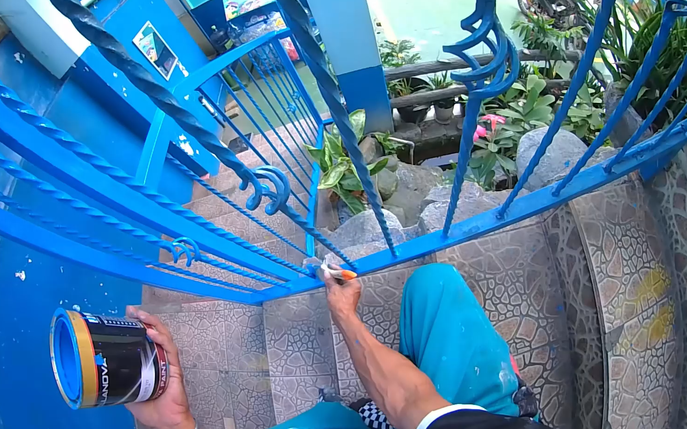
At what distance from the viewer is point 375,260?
2.231ft

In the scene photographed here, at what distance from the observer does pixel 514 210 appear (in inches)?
18.92

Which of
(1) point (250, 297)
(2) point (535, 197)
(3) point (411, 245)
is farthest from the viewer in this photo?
(1) point (250, 297)

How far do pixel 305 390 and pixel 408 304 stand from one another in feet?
2.120

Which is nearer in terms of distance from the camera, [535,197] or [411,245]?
[535,197]

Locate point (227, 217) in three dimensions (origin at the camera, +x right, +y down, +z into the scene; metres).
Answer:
(-0.809, 0.017, 1.874)

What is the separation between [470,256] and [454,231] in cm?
12.5

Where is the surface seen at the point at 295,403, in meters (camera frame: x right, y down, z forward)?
(-0.176, 0.693, 0.872)

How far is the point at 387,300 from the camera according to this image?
0.783m

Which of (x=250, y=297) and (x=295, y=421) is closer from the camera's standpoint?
(x=295, y=421)

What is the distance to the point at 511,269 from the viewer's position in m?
0.593

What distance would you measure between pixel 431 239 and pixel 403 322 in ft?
0.605

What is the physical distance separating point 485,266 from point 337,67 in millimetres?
1681

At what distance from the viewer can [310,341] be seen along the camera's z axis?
94.4 cm

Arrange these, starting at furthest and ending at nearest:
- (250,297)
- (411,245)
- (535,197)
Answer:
1. (250,297)
2. (411,245)
3. (535,197)

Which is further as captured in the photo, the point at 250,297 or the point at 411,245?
the point at 250,297

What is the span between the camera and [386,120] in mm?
2238

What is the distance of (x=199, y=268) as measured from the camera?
5.116 ft

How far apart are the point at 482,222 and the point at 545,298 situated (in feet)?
0.909

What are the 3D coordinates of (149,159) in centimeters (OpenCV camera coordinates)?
(-34.8, -10.1, 42.0)

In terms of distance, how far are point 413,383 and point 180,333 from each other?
1424 millimetres

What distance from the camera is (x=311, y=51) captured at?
3.495 metres

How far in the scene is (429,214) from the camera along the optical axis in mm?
695
